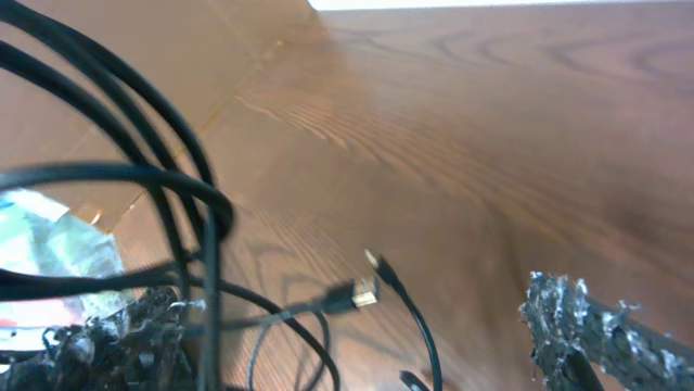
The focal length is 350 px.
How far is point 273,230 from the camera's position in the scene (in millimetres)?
559

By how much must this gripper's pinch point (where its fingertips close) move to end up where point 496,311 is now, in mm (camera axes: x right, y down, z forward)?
(145, 77, 238)

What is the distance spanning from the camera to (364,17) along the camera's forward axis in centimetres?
80.0

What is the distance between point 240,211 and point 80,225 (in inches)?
20.17

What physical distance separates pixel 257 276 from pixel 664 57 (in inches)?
22.52

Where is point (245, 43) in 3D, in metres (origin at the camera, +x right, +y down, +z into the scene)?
(-0.257, -0.391, 0.917)

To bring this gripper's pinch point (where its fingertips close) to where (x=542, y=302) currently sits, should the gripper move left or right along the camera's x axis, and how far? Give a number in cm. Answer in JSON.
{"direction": "right", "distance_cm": 5.0}

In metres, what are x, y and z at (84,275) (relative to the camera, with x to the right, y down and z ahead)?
(-0.672, 0.211, 0.900)

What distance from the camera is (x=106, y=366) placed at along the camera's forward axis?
0.066 meters

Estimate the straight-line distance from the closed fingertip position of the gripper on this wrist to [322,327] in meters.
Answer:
0.348

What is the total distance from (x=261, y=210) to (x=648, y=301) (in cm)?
50.8

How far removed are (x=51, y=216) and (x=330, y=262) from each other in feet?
2.481

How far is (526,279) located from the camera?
33.5cm

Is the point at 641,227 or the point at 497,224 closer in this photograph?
the point at 641,227

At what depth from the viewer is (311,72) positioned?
2.577 feet

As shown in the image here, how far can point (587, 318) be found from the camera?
0.075 meters

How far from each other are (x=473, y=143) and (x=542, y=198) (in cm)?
11.6

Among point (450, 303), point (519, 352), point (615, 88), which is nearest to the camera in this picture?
point (519, 352)

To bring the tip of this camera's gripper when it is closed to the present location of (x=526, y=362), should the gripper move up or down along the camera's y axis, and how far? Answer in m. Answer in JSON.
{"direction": "down", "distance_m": 0.110}

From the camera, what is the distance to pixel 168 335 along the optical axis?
8.7 cm

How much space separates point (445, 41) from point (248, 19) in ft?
1.793

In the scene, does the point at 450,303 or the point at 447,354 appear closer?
the point at 447,354

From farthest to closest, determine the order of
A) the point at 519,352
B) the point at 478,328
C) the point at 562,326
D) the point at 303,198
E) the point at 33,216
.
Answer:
the point at 33,216
the point at 303,198
the point at 478,328
the point at 519,352
the point at 562,326

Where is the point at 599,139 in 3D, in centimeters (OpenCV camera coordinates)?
(27.3, -5.8, 37.3)

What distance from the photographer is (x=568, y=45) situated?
0.462 meters

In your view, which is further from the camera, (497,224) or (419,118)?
(419,118)

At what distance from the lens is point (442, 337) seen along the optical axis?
0.344 m
